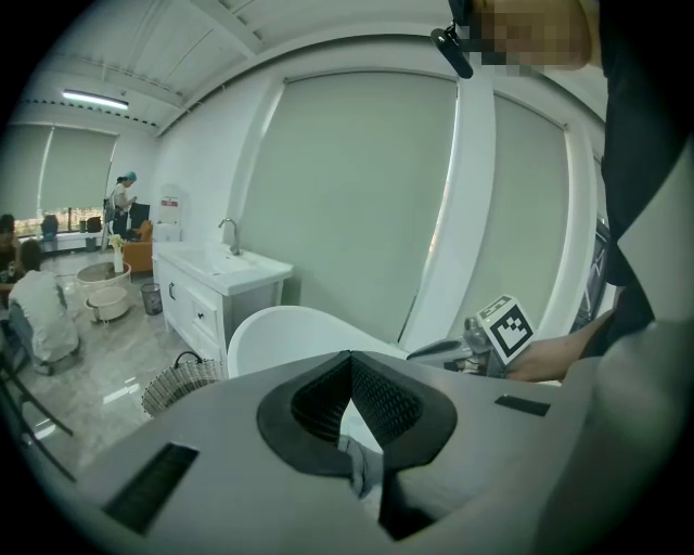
camera to the spot at pixel <241, 334> distance pls
=> ~0.529 m
camera to the spot at pixel <394, 170> distance pls
=> ~0.962 m
camera to the spot at pixel <482, 165> distance pls
=> ~0.658 m
camera to the spot at pixel <412, 189> distance pls
=> ~0.948 m
camera to the spot at pixel <425, 195> distance pls
=> ~0.932 m
